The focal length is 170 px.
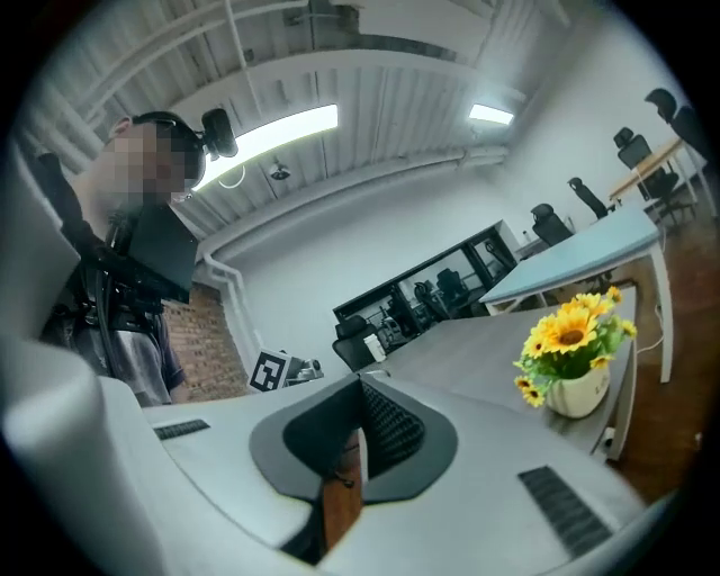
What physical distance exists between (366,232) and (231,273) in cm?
182.8

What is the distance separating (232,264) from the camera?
214.5 cm

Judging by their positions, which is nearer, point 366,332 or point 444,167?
point 366,332

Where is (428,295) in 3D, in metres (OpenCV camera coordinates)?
(0.750, 0.100, 1.738)

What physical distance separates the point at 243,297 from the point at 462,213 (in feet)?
11.502

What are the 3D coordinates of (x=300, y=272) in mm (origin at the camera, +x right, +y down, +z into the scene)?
(-744, -172, 2147)

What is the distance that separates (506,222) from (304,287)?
12.351 ft

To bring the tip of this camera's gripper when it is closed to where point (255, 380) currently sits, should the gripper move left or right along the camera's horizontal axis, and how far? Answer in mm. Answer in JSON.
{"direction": "left", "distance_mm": 135}

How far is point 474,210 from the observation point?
2541 mm

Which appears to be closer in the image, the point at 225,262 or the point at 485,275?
the point at 225,262

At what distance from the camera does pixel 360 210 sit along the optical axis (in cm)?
242.1

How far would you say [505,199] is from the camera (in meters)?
2.704

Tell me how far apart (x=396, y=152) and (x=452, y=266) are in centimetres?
203.3

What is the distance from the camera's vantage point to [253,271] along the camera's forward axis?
2.132 metres

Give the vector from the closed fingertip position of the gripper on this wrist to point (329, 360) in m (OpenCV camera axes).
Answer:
(-0.332, 0.822, 1.773)

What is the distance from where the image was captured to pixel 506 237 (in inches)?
102.85

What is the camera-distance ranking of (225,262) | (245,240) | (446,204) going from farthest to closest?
(446,204) → (225,262) → (245,240)

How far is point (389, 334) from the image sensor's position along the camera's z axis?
2.283 m

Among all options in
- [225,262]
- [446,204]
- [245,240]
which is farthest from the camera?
[446,204]

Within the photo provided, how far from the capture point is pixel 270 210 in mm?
1500

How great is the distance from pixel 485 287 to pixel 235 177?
3.945 m

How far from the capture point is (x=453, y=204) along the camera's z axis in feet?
8.360

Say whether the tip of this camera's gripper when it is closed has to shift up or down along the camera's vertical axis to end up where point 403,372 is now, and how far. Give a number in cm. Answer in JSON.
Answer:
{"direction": "down", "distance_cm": 35.3}

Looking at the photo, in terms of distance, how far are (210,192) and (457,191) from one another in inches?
146.77

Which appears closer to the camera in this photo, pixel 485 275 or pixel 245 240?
pixel 245 240

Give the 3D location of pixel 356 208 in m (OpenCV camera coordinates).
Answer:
(-0.029, -1.166, 2.427)

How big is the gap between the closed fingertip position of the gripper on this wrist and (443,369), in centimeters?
62.0
